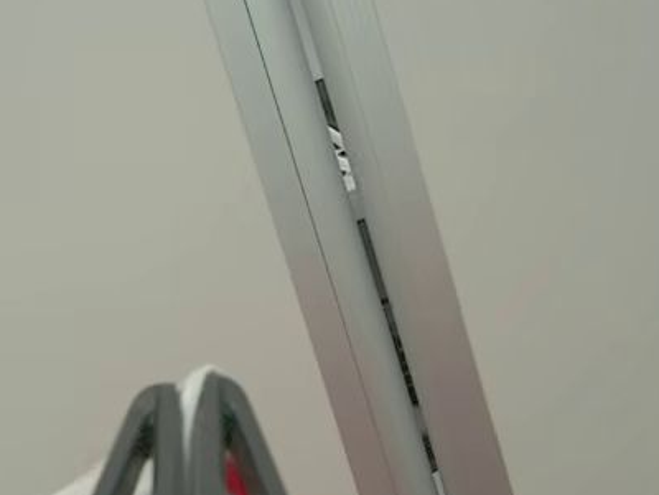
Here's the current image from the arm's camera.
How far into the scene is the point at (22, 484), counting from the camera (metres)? About 0.472m.
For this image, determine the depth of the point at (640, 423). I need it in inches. About 15.2in.
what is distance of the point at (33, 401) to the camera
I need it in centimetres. About 46.6cm.
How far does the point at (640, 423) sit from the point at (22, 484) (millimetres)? About 345mm.
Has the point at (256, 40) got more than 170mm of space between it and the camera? Yes.
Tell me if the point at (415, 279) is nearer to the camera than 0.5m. Yes.
